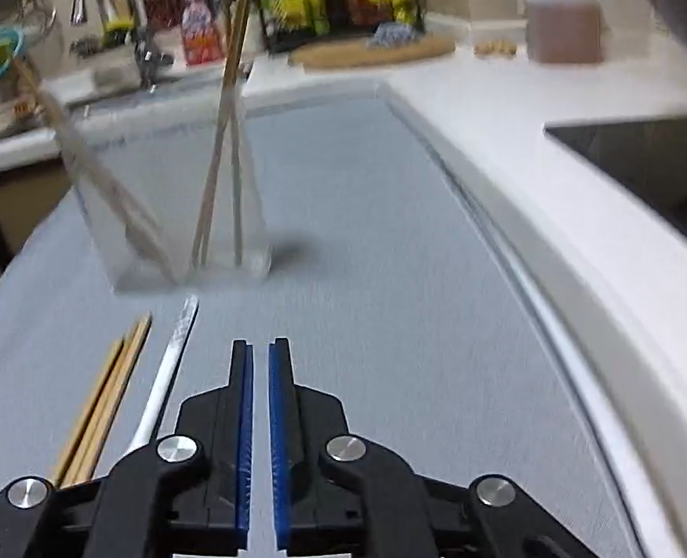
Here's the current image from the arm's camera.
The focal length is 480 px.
As the crow flies, the spoon at (169, 376) to pixel (525, 86) is 593 mm.
Looking at the spoon at (169, 376) and pixel (353, 502), the one further back is the spoon at (169, 376).
Pixel (433, 392) is at a depth of 269 mm.
Taking pixel (300, 193) as the reference, pixel (525, 86) is farther away by 104 mm.
Pixel (263, 236) and pixel (59, 58) sit about 1246 mm from each other.
